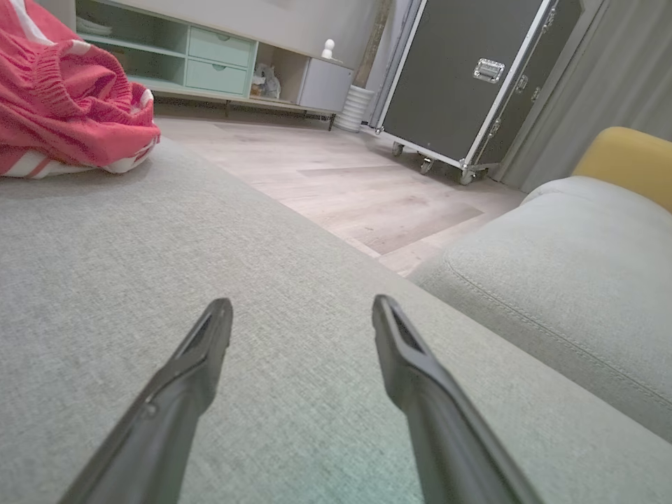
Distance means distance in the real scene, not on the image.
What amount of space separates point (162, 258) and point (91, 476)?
154 millimetres

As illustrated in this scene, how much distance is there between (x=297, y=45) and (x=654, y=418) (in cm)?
295.4

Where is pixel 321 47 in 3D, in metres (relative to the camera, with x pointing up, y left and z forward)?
(1.627, 0.123, 2.862)

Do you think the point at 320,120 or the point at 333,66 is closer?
the point at 333,66

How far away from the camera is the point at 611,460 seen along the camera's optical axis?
17.0cm

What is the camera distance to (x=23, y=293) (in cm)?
13.3

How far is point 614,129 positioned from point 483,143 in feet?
2.380

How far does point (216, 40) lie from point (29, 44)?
195.0cm

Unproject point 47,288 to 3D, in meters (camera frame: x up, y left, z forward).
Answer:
(-0.016, 0.131, 0.141)

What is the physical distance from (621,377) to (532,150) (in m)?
3.203

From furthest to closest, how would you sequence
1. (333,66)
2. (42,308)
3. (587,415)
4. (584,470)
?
(333,66) → (587,415) → (584,470) → (42,308)

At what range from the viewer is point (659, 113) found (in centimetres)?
262.6

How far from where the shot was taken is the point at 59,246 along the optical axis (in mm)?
167

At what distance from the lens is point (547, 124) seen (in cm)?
300.7

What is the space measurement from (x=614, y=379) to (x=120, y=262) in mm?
442

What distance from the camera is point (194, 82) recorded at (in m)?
1.863

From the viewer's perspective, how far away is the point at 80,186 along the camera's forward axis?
0.232 metres

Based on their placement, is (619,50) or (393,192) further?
(619,50)

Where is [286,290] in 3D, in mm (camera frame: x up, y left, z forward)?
(-23, 29, 199)

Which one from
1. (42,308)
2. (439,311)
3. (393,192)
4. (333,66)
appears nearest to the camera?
(42,308)

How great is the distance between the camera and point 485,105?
7.301 ft

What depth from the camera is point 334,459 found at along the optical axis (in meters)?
0.116

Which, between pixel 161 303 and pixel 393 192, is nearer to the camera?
pixel 161 303
